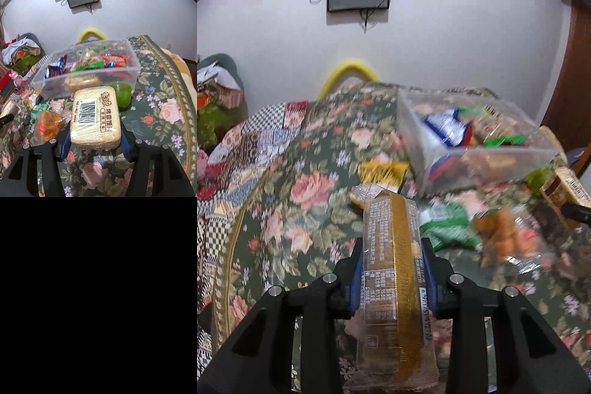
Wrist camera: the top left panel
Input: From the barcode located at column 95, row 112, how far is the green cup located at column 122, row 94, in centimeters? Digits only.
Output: 7.9
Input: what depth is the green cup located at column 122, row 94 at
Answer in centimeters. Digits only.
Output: 16.2
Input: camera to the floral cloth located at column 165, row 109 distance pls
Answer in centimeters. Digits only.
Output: 14.9
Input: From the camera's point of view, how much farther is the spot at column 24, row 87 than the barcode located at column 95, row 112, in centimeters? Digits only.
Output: 58.9
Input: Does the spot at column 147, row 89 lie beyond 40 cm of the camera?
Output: No
